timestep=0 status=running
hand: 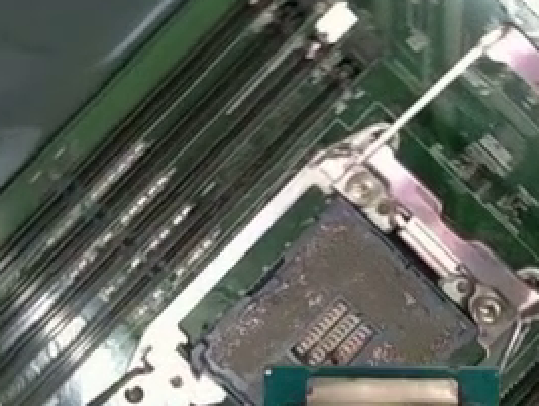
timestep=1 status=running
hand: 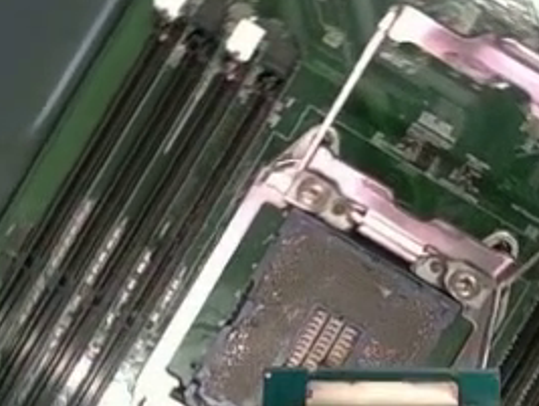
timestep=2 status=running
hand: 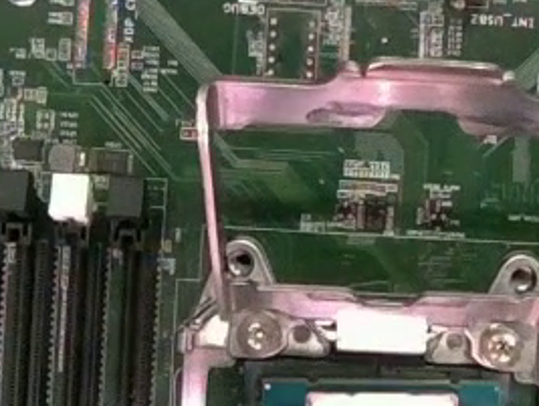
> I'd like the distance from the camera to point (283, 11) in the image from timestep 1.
From the lens, point (283, 11) in the image from timestep 1 is about 211 millimetres away.
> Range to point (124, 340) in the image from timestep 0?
The estimated depth of point (124, 340) in the image from timestep 0 from the camera is 219 millimetres.
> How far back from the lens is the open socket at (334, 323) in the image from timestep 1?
The open socket at (334, 323) in the image from timestep 1 appears at a camera distance of 214 millimetres.
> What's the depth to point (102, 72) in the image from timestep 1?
In camera coordinates, point (102, 72) in the image from timestep 1 has a depth of 214 millimetres.
